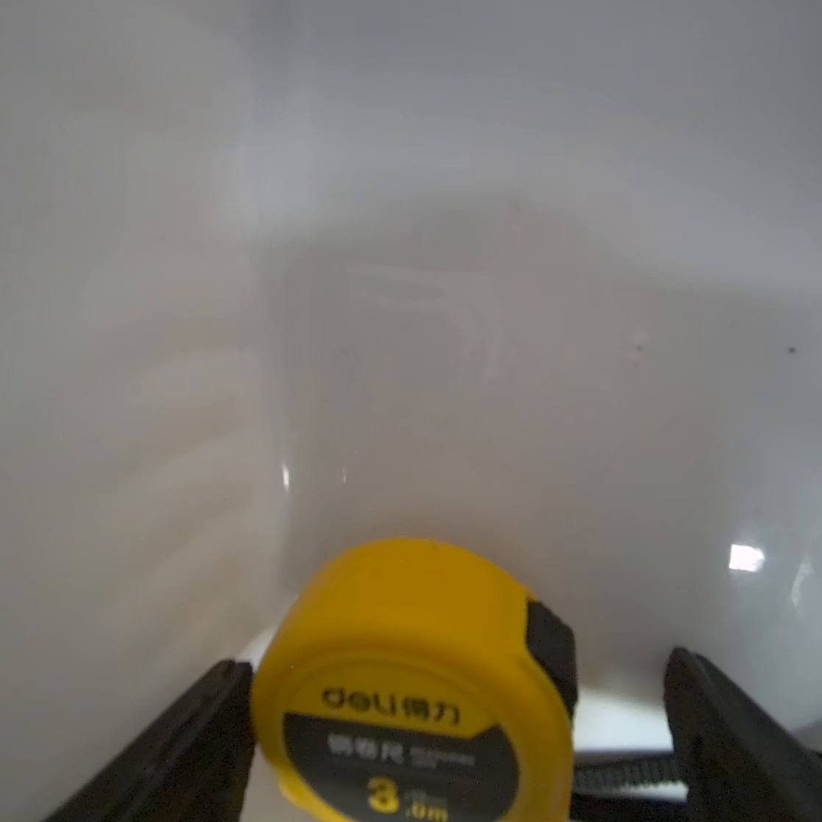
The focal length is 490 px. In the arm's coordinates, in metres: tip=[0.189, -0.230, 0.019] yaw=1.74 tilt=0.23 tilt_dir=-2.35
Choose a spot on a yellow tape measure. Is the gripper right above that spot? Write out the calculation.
Yellow tape measure: at (414, 645)
Going straight down, the gripper lands at: (463, 683)
Gap right in the picture ≈ -0.004 m
Gap up in the picture ≈ 0.022 m
Picture right, in the arm's axes = (cos(yaw), sin(yaw)) = (cos(1.74), sin(1.74)) = (-0.168, 0.986)
Picture up, in the arm's axes = (-sin(yaw), cos(yaw)) = (-0.986, -0.168)
Move = gap right × picture right + gap up × picture up = -0.004 × (-0.168, 0.986) + 0.022 × (-0.986, -0.168) = (-0.021, -0.008) m
New position = tip + move = (0.189, -0.230) + (-0.021, -0.008) = (0.168, -0.238) m
Distance to move = √((-0.021)² + (-0.008)²) = 0.022 m
Lined up (within 0.02 m)? 0.022 ≥ 0.02, so no
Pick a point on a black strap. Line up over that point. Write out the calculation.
Black strap: at (620, 770)
Going straight down, the gripper lands at: (463, 683)
Gap right in the picture ≈ 0.032 m
Gap up in the picture ≈ -0.024 m
Picture right, in the arm's axes = (cos(yaw), sin(yaw)) = (cos(1.74), sin(1.74)) = (-0.168, 0.986)
Picture up, in the arm's axes = (-sin(yaw), cos(yaw)) = (-0.986, -0.168)
Move = gap right × picture right + gap up × picture up = 0.032 × (-0.168, 0.986) + (-0.024) × (-0.986, -0.168) = (0.018, 0.036) m
New position = tip + move = (0.189, -0.230) + (0.018, 0.036) = (0.207, -0.194) m
Distance to move = √(0.018² + 0.036²) = 0.040 m
Already lined up (within 0.02 m)? 0.040 ≥ 0.02, so no
